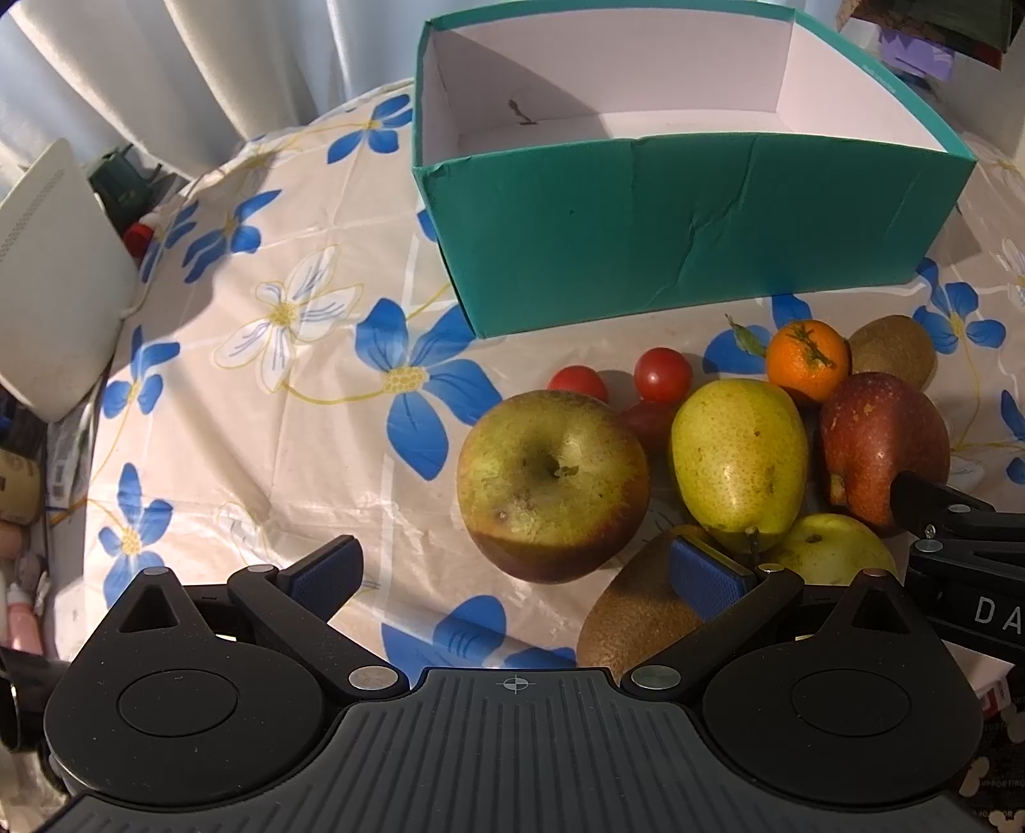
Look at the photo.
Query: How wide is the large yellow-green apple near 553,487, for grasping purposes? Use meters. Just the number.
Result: 0.07
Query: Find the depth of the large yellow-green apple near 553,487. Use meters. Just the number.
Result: 0.15
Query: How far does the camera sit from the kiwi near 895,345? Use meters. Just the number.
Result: 0.17
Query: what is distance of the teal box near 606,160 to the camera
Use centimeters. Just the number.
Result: 15
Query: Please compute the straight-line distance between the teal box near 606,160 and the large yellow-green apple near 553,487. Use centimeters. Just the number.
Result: 11
